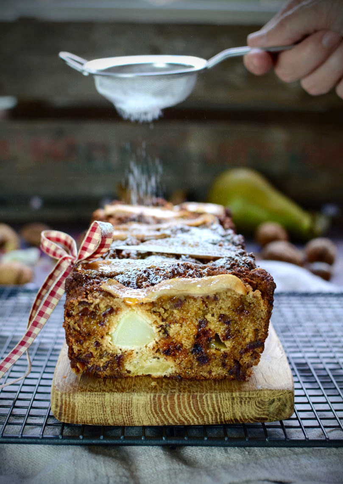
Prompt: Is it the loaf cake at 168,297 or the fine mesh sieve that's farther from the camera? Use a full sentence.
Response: In this photo, of the loaf cake at 168,297 and the fine mesh sieve, the more distant one is the fine mesh sieve.

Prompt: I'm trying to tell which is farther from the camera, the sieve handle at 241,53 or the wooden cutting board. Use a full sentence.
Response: Comparing the wooden cutting board and the sieve handle at 241,53, the more distant object is the sieve handle.

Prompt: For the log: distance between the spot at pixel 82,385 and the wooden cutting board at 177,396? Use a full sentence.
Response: The 3D distance between the spot at pixel 82,385 and the wooden cutting board at 177,396 comes to 4.9 cm.

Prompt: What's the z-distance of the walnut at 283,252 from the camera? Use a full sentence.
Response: The image puts the walnut at 283,252 at a depth of 60.7 cm.

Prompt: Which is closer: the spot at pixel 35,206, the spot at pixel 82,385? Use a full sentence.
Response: Of the spot at pixel 82,385 and the spot at pixel 35,206, the one nearer the lens is the spot at pixel 82,385.

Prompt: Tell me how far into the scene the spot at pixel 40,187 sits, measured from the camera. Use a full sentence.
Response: Along the camera's viewing axis, the spot at pixel 40,187 is 79.3 cm out.

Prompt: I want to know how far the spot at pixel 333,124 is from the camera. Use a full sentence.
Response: The camera is separated from the spot at pixel 333,124 by 78.2 cm.

